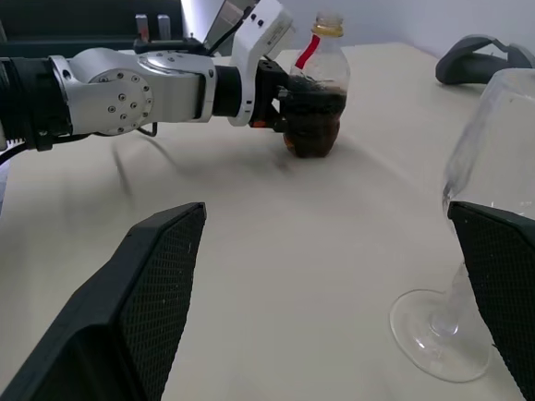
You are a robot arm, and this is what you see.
**Question:** Quick question, how long is the bottle?
**Answer:** It's about 15.1 cm long.

**Question:** distance camera the bottle
**Answer:** Approximately 37.2 cm.

